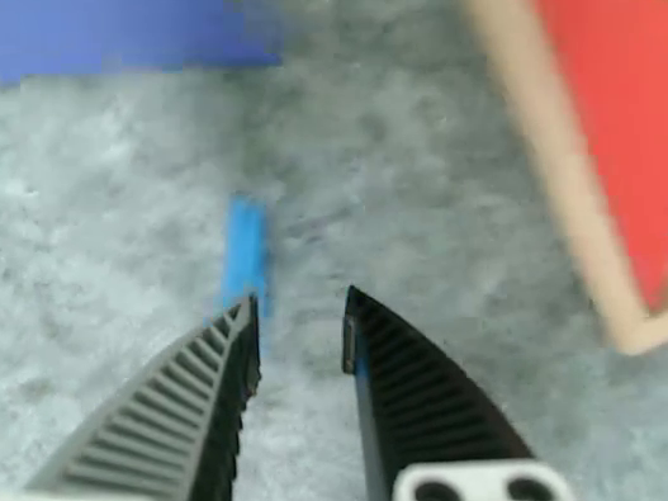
Compute the depth of the dark blue triangle at (110, 8) in camera coordinates.
Answer:
about 4.6 inches
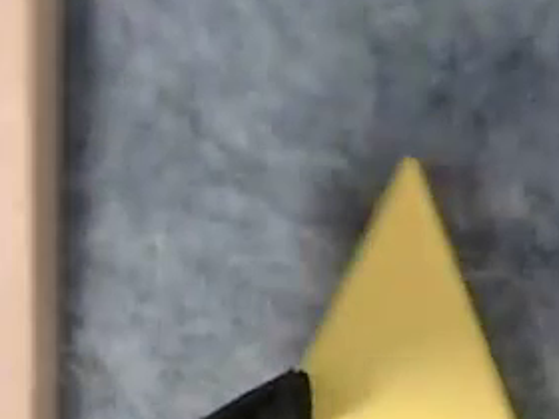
Compute the depth of the surface at (304, 2) in camera coordinates.
Answer:
about 4.4 inches
